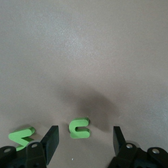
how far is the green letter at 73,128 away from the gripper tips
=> 1.8 centimetres
